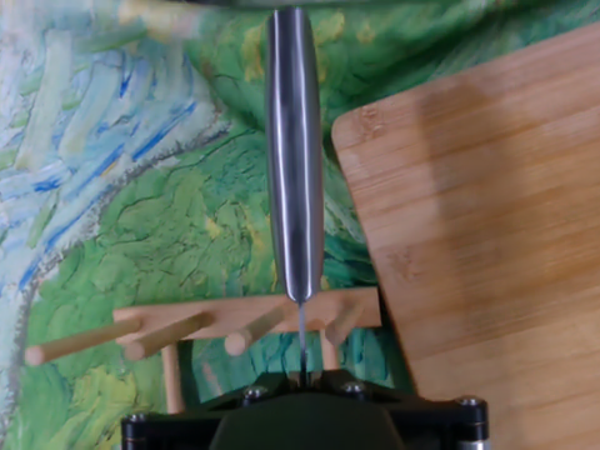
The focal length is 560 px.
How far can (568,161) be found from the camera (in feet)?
0.94

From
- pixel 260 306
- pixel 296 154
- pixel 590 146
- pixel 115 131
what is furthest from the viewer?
pixel 115 131

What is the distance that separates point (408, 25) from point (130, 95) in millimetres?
169

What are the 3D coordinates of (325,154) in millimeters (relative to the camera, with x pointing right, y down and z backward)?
(14, -40, -318)

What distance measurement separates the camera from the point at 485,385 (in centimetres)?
29.6

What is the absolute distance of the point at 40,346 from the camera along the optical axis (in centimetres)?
25.0

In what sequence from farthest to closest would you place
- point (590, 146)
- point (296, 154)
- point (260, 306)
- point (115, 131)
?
point (115, 131), point (260, 306), point (590, 146), point (296, 154)

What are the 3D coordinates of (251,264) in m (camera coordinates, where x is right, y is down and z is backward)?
(-0.029, 0.023, -0.335)

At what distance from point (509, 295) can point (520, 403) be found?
56mm

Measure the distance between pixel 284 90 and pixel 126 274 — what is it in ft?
0.77

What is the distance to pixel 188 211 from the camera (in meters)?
0.34

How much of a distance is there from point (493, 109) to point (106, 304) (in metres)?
0.25

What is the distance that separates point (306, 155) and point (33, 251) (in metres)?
0.27

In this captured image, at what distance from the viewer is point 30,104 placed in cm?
35.9

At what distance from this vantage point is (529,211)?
0.956 ft

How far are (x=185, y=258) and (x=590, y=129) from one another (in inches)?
9.21

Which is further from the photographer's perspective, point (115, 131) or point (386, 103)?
point (115, 131)

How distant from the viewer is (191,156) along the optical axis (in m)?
0.34

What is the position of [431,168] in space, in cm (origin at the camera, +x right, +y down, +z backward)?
(7.0, -3.0, -30.0)

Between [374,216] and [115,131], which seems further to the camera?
[115,131]

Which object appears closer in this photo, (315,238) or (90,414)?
(315,238)

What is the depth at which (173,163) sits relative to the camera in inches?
13.42

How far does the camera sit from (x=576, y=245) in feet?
0.94
